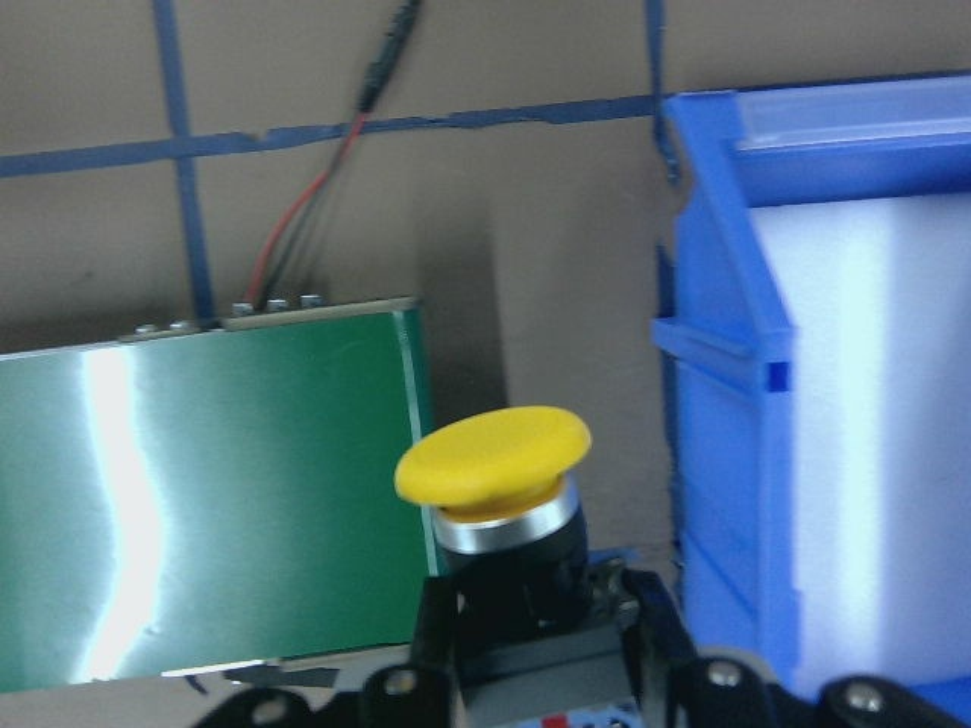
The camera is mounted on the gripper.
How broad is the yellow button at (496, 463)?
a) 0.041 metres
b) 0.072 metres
a
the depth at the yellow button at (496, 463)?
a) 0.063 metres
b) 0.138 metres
b
